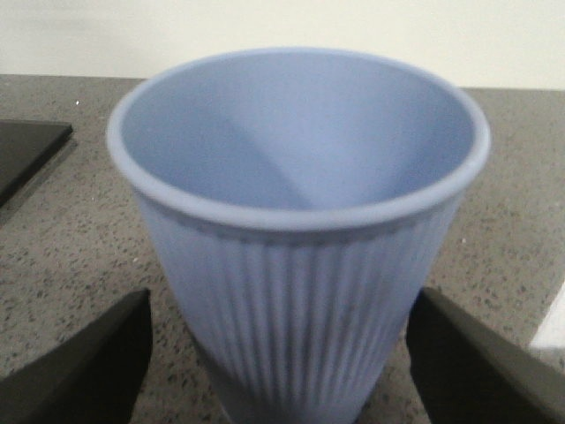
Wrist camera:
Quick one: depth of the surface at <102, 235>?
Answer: 23.1 centimeters
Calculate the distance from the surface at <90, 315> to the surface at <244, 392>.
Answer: 10.9 centimeters
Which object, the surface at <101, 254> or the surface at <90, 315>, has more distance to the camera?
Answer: the surface at <101, 254>
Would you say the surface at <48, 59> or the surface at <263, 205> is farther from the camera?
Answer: the surface at <48, 59>
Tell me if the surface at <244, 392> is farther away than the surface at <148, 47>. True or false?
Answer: false
